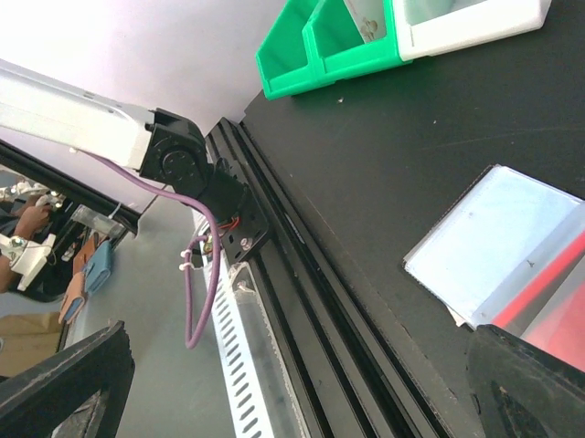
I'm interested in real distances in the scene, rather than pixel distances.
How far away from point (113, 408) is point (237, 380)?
0.27 metres

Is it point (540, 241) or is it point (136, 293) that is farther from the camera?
point (136, 293)

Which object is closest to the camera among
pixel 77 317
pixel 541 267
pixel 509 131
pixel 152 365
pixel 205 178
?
pixel 541 267

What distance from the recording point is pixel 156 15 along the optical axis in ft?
1.96

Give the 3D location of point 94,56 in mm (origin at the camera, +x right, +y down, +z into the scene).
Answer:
(-330, -279, 602)

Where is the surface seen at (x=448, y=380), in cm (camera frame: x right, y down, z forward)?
(9.5, 9.6, 21.2)

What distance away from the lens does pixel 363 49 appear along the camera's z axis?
1.256 ft

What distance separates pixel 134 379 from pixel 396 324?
1.220 ft

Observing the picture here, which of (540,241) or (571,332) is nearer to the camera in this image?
(571,332)

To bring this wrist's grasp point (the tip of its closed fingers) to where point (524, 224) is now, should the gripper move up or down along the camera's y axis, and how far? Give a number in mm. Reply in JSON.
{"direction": "up", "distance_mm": 30}

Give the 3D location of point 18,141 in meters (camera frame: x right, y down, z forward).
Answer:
(-0.480, -0.139, 0.628)

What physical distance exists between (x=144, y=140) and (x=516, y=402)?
0.37 meters

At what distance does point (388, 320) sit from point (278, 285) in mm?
132

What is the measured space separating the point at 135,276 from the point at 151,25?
1.426 feet

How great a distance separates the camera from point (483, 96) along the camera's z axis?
297 millimetres

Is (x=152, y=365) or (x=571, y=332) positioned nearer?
(x=571, y=332)

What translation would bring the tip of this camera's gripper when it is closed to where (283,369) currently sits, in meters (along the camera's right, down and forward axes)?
(-0.007, 0.092, 0.203)

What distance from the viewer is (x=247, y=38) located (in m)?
0.66

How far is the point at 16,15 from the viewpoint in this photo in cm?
54.1

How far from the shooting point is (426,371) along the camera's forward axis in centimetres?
22.4

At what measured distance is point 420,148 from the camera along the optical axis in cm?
31.8

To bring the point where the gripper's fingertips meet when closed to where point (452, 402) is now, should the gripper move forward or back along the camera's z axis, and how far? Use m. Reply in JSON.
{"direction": "forward", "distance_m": 0.109}

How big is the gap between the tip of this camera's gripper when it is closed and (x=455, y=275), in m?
0.17

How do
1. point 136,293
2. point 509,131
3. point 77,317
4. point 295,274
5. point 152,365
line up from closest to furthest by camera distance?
point 509,131 → point 295,274 → point 152,365 → point 136,293 → point 77,317

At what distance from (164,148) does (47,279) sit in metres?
1.14

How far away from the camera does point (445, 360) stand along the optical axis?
0.717 feet

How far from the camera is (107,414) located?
83 mm
